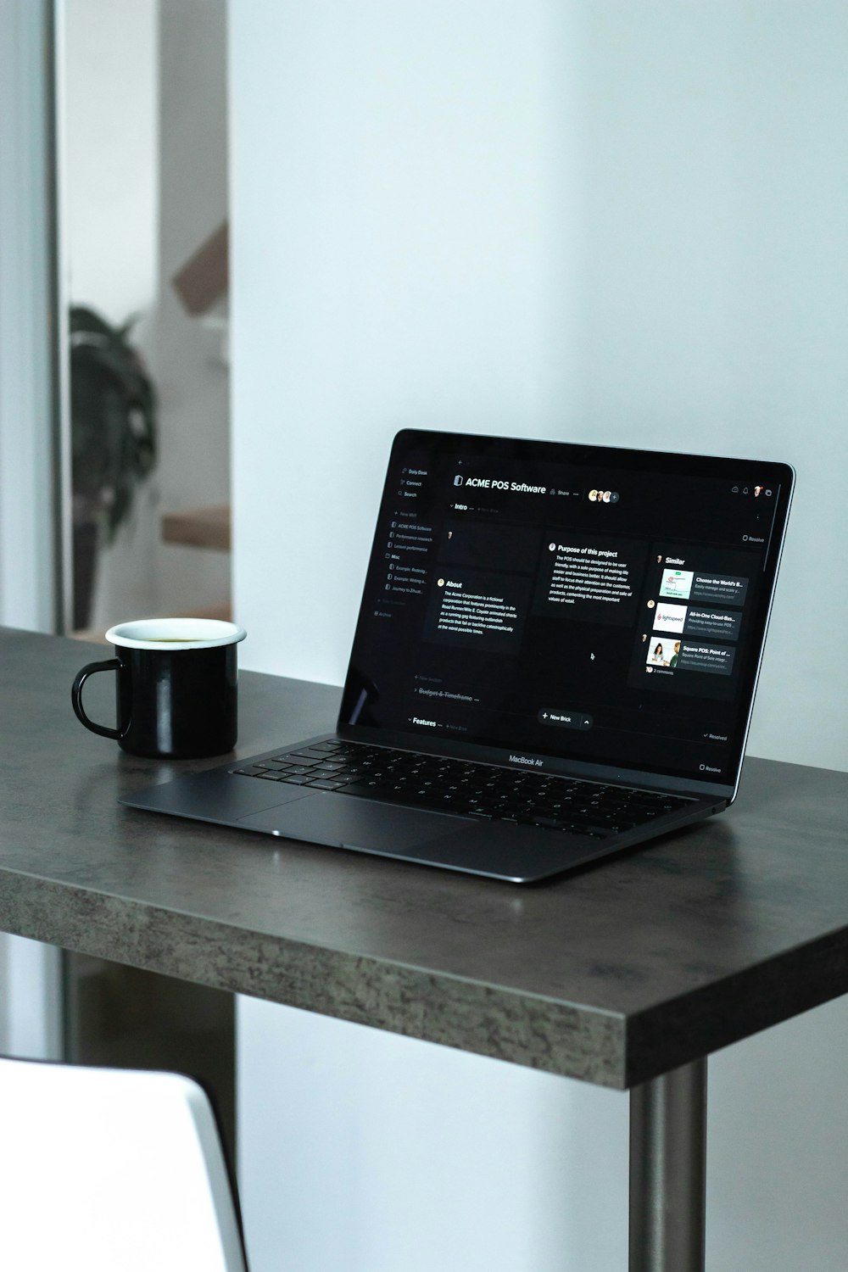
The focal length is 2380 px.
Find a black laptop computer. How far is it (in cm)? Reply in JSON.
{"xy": [530, 659], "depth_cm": 133.5}
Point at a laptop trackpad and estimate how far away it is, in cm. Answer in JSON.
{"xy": [356, 822], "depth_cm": 120.3}
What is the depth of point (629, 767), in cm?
128.3
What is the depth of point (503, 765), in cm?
131.5
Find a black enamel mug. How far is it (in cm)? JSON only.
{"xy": [170, 687], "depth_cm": 132.0}
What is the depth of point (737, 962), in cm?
104.2
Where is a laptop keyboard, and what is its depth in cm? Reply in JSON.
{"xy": [466, 786], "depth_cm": 126.5}
